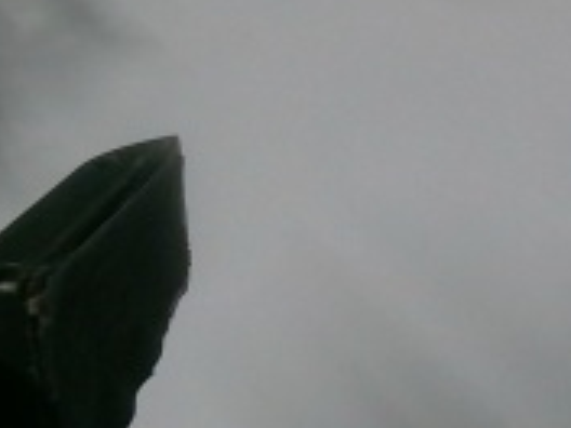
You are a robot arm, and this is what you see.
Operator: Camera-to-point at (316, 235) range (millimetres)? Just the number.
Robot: 263
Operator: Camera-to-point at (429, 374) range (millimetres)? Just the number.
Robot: 217
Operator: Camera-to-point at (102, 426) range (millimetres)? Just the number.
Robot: 77
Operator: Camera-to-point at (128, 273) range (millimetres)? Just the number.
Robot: 80
